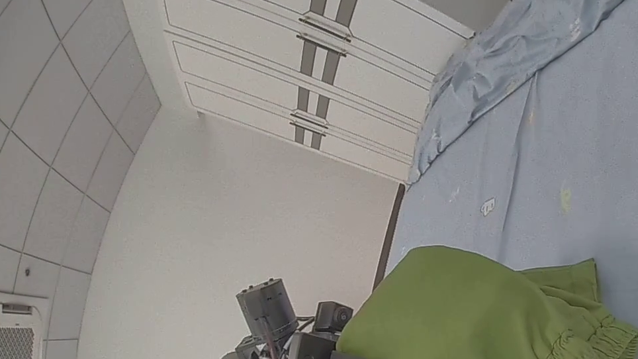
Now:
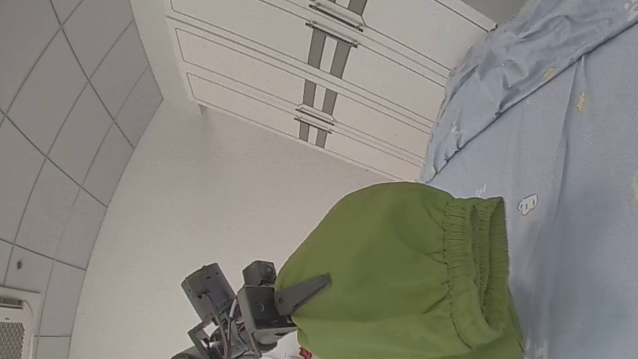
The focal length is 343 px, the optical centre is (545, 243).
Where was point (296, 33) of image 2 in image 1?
[288, 44]
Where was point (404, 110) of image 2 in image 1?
[394, 114]
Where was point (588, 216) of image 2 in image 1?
[528, 217]
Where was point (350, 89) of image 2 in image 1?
[341, 95]
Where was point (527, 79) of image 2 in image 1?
[494, 91]
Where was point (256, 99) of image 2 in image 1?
[253, 105]
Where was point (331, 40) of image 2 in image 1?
[321, 50]
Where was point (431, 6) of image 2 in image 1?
[413, 18]
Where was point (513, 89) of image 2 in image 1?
[482, 100]
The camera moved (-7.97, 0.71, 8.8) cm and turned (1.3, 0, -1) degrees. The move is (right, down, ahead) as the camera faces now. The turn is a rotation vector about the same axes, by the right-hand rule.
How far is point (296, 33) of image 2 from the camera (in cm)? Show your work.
Match in image 1: (288, 44)
Lens distortion: too large to triangulate
Depth ~ 113.9 cm
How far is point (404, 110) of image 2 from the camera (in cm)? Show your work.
Match in image 1: (394, 114)
Lens distortion: too large to triangulate
Depth ~ 163.5 cm
